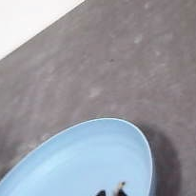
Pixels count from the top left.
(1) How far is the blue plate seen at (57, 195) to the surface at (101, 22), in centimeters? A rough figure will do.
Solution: 33cm
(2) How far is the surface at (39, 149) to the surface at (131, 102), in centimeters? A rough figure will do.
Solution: 10cm
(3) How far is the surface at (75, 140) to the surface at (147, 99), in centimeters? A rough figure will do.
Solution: 8cm
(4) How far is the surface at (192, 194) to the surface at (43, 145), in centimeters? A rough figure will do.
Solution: 17cm
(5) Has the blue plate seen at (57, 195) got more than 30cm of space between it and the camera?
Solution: yep
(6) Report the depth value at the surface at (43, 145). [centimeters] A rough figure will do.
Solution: 41cm
